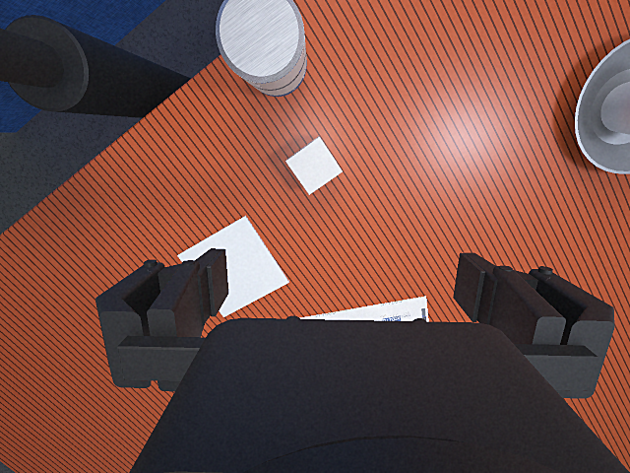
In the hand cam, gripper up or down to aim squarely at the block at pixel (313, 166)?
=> Up
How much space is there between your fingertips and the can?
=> 190 mm
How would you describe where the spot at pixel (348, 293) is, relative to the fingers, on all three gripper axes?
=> Right: 28 mm, down: 141 mm, forward: 258 mm
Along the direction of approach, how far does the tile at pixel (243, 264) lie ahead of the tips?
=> 250 mm
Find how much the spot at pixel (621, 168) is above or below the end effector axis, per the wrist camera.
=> Up: 24 mm
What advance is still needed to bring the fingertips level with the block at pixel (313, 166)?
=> 212 mm
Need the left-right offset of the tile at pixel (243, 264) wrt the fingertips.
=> Left: 109 mm
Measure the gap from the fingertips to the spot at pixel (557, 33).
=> 391 mm
